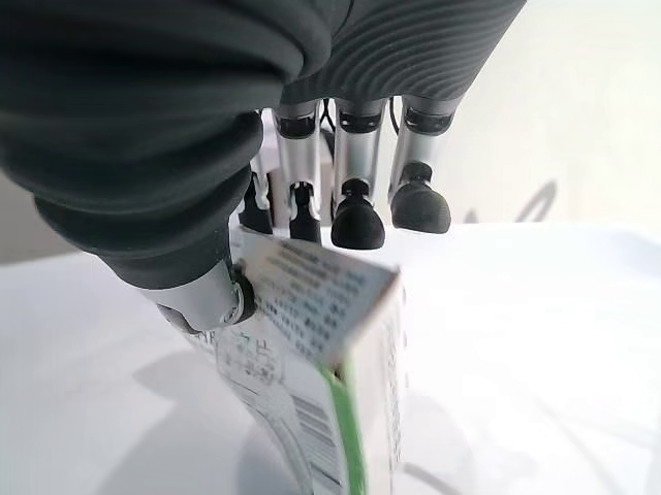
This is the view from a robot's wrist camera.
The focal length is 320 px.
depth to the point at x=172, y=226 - 55 millimetres
